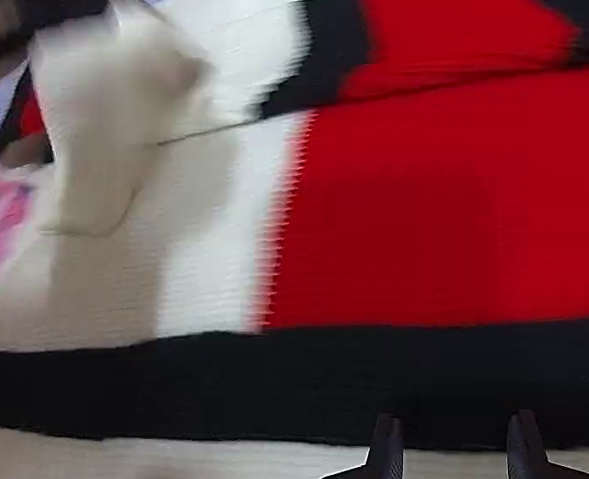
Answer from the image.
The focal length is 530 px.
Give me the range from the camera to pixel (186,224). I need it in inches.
Around 10.0 inches.
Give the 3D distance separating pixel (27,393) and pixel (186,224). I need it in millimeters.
123 millimeters or so.
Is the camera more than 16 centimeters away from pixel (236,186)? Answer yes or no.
Yes.
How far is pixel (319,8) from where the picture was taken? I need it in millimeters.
328 millimeters, roughly.
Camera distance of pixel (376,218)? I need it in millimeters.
It's about 201 millimeters away.
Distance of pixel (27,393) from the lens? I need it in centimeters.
24.7 centimeters or so.
